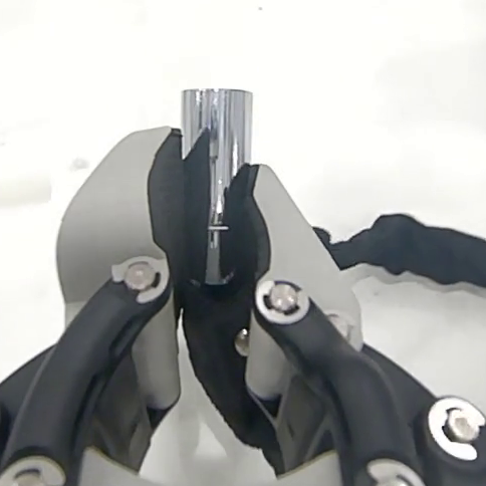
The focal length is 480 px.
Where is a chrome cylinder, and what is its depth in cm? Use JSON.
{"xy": [215, 141], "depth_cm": 12.4}
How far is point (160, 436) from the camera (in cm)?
21.2
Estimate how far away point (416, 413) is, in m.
0.076
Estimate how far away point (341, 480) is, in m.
0.063
